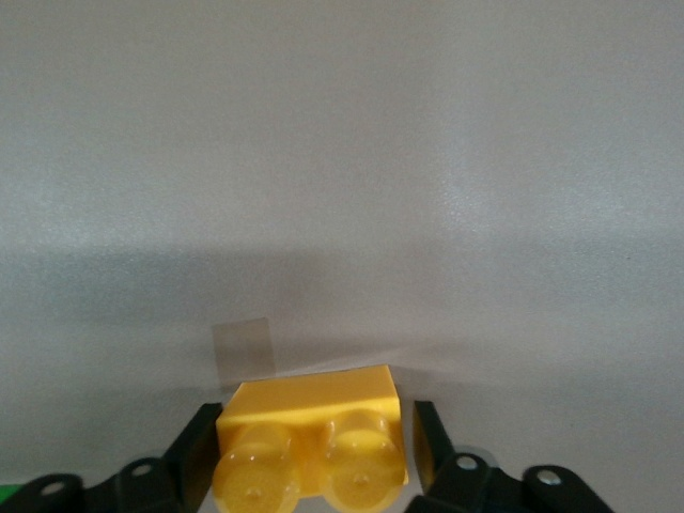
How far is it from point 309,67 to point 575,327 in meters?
0.158

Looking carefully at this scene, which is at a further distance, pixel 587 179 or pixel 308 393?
pixel 587 179

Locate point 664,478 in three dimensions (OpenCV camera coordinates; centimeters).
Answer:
(13.9, 9.4, 17.9)

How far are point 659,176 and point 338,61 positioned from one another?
0.146m

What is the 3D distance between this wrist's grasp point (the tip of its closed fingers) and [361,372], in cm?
2.4

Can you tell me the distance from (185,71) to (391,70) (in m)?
0.086

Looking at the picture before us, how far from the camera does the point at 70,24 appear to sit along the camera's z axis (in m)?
0.169

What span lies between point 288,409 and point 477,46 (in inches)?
6.42

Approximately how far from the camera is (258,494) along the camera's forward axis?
122 mm

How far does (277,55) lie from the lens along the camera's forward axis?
0.563 feet

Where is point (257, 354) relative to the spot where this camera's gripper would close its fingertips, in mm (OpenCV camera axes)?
(-27, -23, 10)

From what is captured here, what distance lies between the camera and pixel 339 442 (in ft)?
0.418

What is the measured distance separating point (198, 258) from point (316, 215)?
0.173 feet

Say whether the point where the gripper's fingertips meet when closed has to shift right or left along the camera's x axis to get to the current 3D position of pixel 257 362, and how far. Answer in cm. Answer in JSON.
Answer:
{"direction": "left", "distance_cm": 2.7}

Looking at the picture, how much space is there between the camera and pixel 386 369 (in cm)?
16.9

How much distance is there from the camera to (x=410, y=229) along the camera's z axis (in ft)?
0.573

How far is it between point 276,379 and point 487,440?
0.095m

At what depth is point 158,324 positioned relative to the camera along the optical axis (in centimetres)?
17.4

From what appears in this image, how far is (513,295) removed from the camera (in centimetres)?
17.6

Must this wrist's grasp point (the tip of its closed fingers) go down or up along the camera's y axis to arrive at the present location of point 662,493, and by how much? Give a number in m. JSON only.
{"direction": "down", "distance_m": 0.039}

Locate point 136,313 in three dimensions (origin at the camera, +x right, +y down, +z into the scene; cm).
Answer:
(-8.8, 2.2, 17.3)

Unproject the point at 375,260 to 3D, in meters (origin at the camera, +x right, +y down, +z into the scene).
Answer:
(0.013, 0.000, 0.175)

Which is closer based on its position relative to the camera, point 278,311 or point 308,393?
point 308,393

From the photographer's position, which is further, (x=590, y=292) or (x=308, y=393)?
(x=590, y=292)

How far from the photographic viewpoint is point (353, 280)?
0.573 ft
